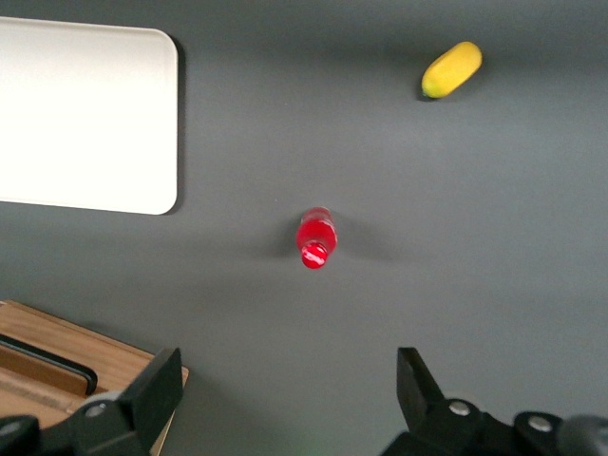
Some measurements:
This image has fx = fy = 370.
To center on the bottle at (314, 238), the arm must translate right.
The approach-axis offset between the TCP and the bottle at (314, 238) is 0.27 meters.
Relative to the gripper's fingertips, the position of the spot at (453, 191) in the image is higher.
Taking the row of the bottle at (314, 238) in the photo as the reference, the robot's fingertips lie below it.
